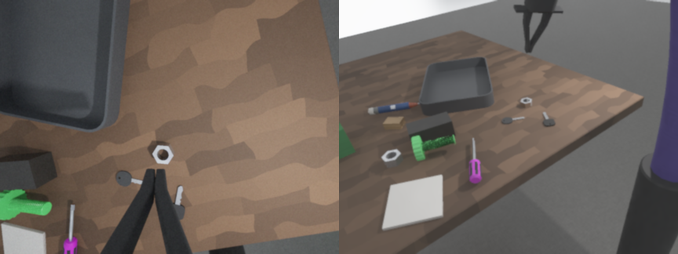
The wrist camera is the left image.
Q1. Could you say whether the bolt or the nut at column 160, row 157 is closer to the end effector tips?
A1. The nut.

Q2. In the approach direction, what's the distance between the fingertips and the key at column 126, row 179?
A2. About 10.3 centimeters.

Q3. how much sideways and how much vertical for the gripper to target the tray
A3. Left by 14.6 centimeters, then up by 5.0 centimeters.

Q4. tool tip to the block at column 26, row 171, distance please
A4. About 23.8 centimeters.

